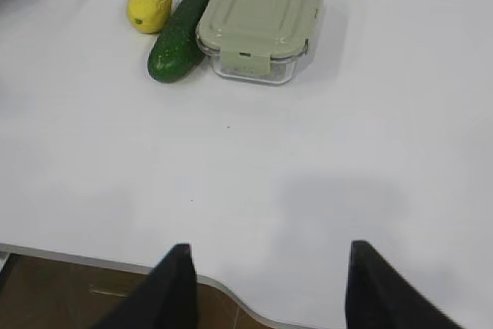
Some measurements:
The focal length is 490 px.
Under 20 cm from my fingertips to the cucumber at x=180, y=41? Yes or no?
No.
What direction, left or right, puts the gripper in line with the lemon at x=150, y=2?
Left.
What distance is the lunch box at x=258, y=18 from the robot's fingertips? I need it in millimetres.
369 mm.
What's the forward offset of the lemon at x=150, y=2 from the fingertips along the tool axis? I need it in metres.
0.430 m.
